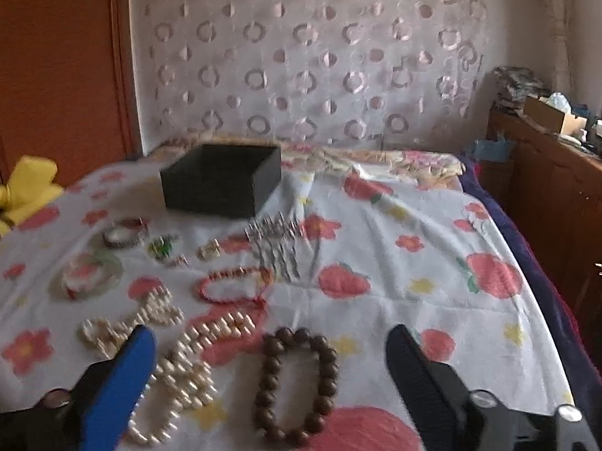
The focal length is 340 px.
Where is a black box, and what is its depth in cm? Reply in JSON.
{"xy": [222, 180], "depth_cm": 38.4}
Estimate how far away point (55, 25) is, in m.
0.790
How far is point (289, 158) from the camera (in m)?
1.393
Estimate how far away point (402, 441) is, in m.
0.171
